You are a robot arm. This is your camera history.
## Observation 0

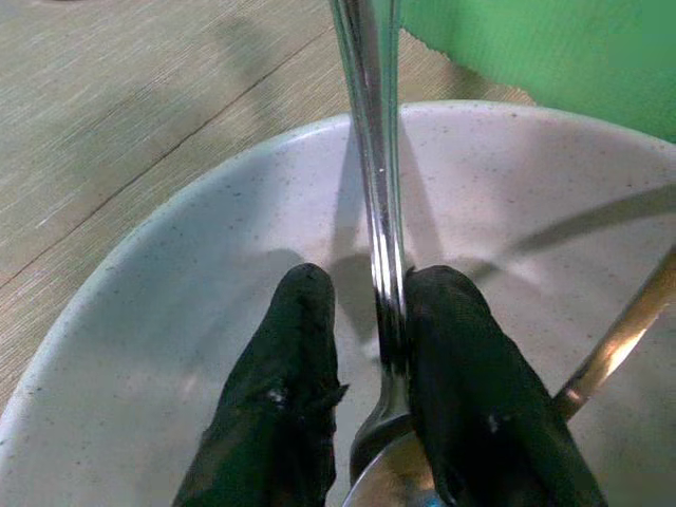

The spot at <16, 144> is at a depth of 17.6 centimetres.
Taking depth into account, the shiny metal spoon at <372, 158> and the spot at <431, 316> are 3.9 centimetres apart.
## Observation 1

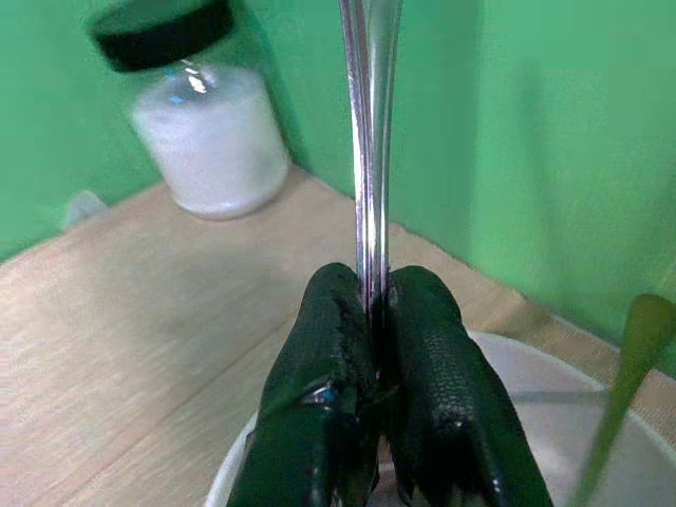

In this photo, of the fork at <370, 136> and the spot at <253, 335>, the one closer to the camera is the fork at <370, 136>.
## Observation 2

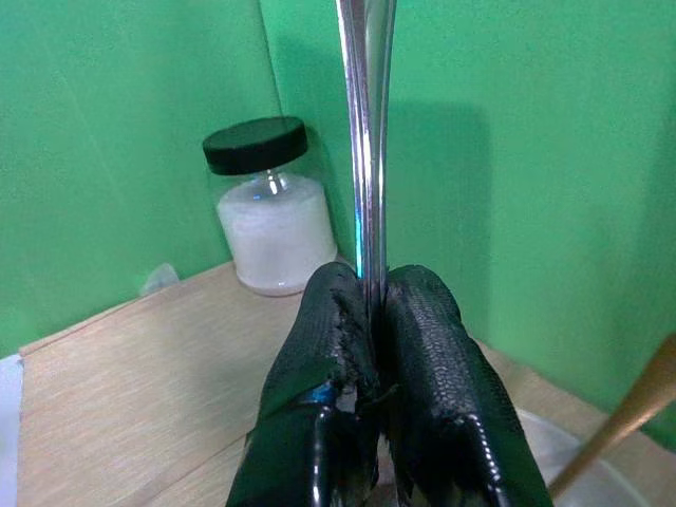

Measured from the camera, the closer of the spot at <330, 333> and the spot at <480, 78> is the spot at <330, 333>.
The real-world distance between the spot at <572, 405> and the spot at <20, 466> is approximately 36.7 centimetres.
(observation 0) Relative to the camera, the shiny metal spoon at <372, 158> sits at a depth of 9.5 centimetres.
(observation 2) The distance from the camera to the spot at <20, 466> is 30.0 centimetres.
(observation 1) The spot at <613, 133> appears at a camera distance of 14.2 centimetres.
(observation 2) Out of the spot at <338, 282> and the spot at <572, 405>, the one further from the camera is the spot at <572, 405>.
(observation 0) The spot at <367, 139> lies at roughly 9.4 centimetres from the camera.
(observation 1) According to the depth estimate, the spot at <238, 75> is 30.3 centimetres from the camera.
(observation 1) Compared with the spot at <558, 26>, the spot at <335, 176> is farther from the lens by 19.1 centimetres.
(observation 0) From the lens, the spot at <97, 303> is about 8.3 centimetres away.
